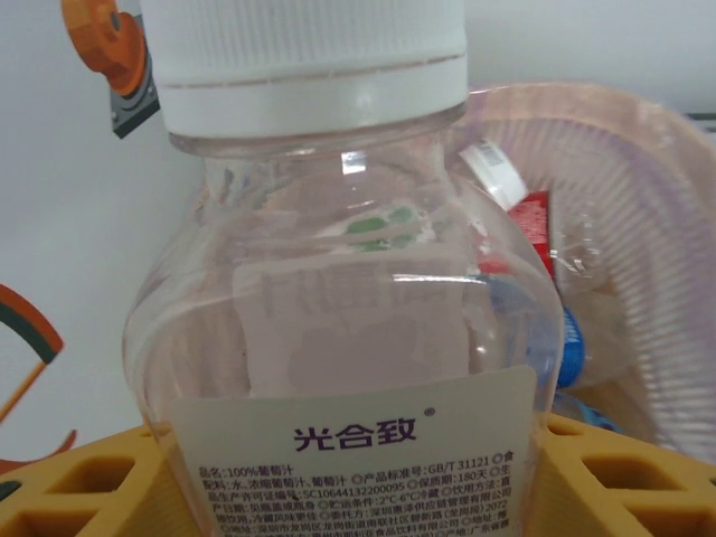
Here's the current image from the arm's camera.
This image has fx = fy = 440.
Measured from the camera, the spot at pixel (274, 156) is 6.2 centimeters away.
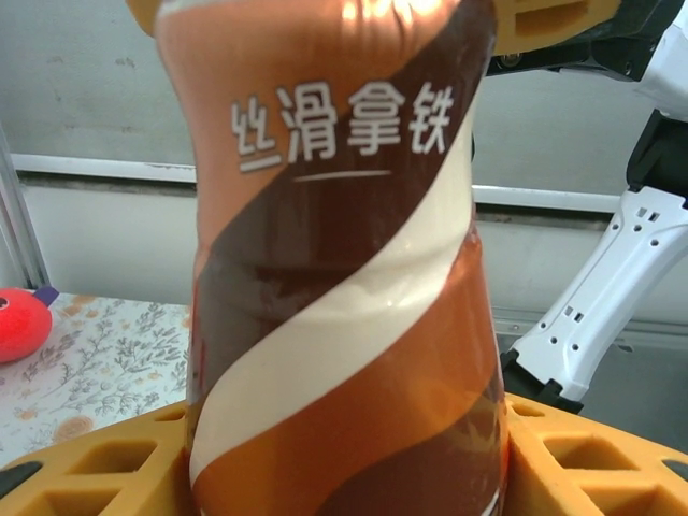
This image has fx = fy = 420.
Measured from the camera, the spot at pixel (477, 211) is 70.5 centimeters away.
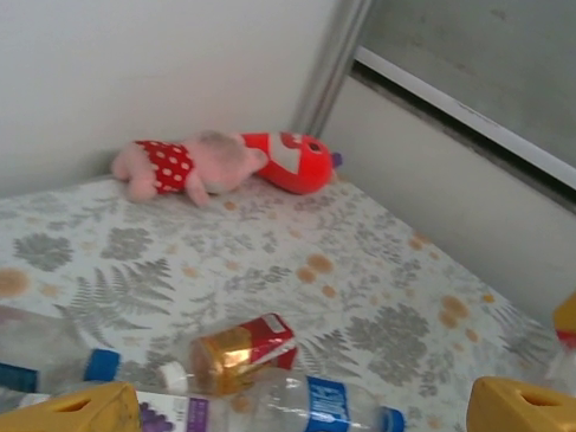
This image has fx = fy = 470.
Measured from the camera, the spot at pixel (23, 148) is 59.3 centimeters away.
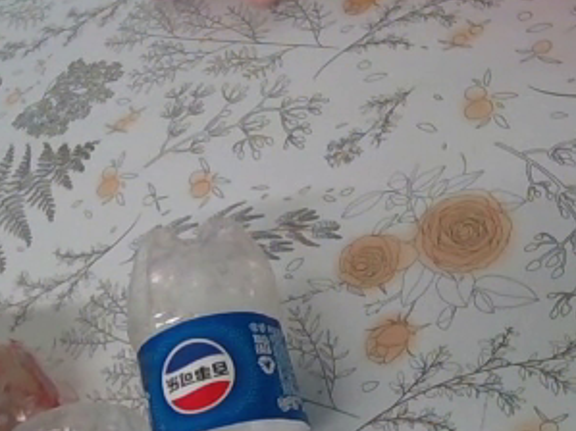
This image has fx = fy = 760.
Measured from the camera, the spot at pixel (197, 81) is 43.2 centimeters away.
